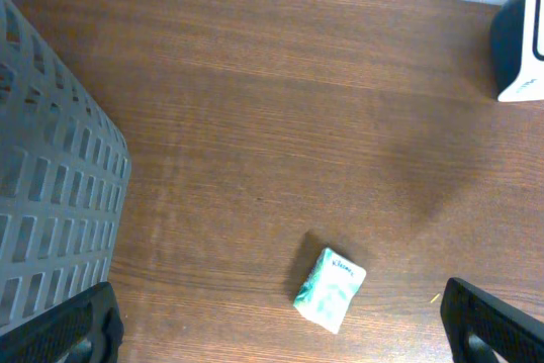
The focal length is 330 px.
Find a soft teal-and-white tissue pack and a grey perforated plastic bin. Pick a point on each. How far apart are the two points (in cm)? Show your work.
Soft teal-and-white tissue pack: pixel (334, 282), depth ≈ 35.6 cm
Grey perforated plastic bin: pixel (43, 158), depth ≈ 21.3 cm
Difference in the image plane ≈ 24.6 cm
Depth difference = 35.6 - 21.3 = 14.3 cm
Total distance = √(difference in the image plane² + depth difference²) = √(24.6² + 14.3²) = 28.5 cm
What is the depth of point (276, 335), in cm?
37.1
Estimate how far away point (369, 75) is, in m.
0.433
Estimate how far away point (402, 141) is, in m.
0.418
